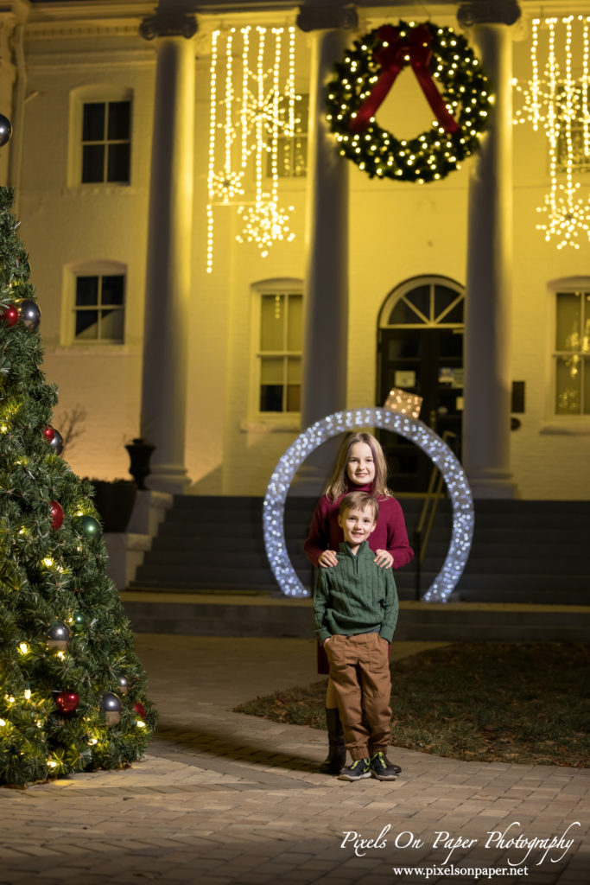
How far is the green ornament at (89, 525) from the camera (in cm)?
673.0
